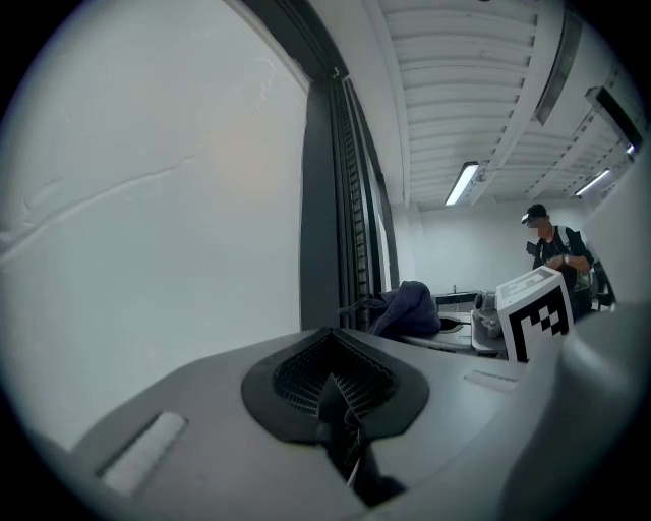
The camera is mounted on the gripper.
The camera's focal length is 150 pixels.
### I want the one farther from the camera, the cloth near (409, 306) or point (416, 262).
point (416, 262)

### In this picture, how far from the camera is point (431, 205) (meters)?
2.98

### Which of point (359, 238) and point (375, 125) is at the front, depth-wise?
point (359, 238)

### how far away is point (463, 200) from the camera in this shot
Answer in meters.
2.58

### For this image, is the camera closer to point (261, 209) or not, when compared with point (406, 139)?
yes

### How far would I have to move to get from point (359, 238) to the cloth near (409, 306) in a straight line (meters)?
0.10

